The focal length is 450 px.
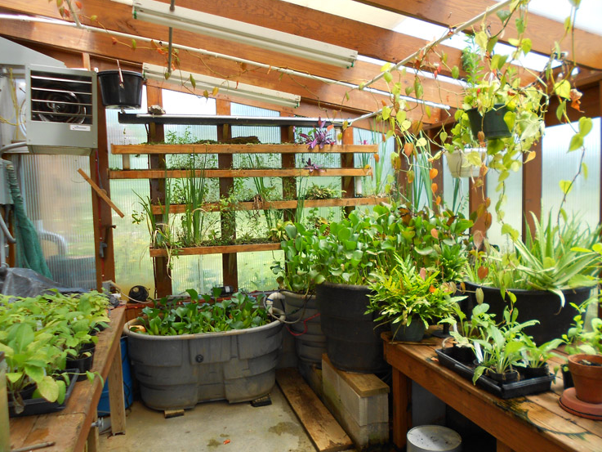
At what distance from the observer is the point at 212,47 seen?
3099 millimetres

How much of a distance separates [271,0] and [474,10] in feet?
3.57

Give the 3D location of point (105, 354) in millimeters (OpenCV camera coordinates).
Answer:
(-706, 464, 1623)

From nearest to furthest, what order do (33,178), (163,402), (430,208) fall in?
(430,208), (163,402), (33,178)

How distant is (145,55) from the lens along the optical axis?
11.4 feet

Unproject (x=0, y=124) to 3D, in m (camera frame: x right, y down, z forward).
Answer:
(-2.09, -0.71, 3.14)

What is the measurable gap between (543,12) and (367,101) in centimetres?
175

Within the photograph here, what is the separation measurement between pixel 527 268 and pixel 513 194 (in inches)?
72.3

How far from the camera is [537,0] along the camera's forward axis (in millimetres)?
2161

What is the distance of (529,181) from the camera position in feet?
9.88

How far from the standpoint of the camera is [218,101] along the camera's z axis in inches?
153

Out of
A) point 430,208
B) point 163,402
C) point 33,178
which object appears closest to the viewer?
point 430,208

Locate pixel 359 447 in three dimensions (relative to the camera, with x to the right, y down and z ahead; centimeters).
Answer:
(29, 110, 221)

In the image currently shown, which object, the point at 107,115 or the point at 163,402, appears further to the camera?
the point at 107,115

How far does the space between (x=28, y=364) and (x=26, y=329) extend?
11 centimetres

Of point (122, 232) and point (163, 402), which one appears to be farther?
point (122, 232)

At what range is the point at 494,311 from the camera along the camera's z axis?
68.0 inches

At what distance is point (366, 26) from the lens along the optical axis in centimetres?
265

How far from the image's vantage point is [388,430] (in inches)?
88.9

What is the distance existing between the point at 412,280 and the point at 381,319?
0.79 ft

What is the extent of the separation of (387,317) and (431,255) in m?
0.37

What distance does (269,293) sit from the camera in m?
3.52

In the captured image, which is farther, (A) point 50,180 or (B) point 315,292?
(A) point 50,180
